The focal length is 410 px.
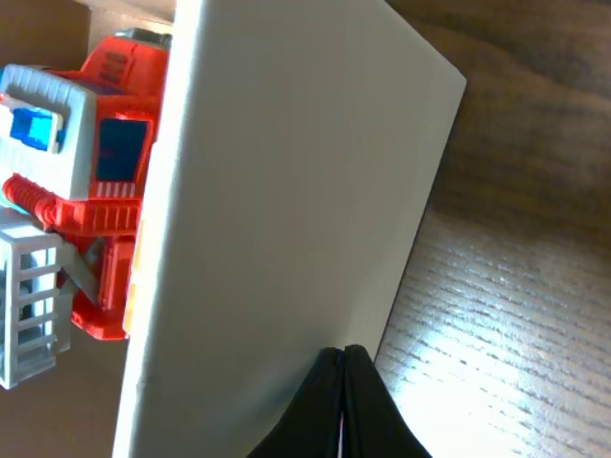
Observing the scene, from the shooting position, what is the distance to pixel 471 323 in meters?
0.12

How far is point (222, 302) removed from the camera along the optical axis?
6.9 centimetres

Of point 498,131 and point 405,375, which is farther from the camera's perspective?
point 405,375

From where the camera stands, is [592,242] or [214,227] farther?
[592,242]

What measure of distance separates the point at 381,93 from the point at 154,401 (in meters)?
0.07

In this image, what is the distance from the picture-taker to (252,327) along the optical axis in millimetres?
78

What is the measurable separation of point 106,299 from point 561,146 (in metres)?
0.14

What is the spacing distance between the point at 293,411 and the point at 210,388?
16 millimetres

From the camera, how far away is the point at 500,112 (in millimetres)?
112

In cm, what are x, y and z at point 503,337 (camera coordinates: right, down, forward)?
(5.9, 3.3, 11.9)

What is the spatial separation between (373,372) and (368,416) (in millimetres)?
16

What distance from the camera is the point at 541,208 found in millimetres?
109

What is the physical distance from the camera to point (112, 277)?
0.433ft

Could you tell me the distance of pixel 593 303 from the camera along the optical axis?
105 millimetres

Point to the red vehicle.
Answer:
[103, 166]

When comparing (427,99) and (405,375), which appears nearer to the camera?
(427,99)

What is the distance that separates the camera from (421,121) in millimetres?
103

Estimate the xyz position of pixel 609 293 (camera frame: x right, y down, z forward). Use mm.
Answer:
(81, 17, 103)
